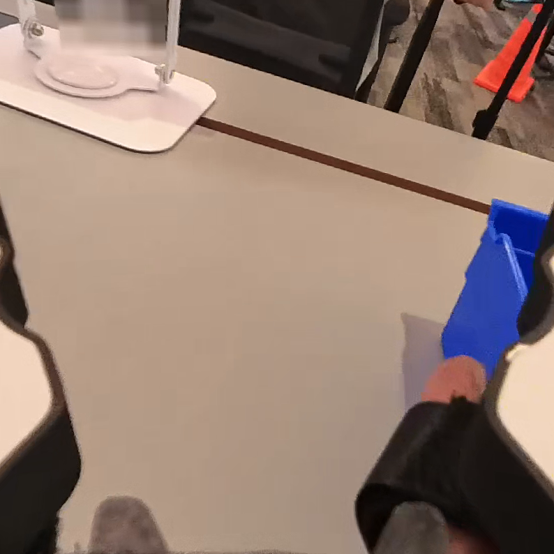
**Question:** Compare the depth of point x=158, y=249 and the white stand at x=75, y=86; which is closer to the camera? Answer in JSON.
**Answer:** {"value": "point x=158, y=249"}

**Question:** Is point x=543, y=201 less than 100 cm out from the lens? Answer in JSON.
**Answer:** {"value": true}

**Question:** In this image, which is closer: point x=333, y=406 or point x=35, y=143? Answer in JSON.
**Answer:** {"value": "point x=333, y=406"}

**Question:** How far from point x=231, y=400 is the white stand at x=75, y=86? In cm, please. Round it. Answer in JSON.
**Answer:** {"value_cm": 33}

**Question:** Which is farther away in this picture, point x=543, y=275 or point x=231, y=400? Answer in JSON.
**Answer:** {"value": "point x=231, y=400"}

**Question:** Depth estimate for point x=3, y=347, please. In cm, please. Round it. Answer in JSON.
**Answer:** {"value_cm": 8}

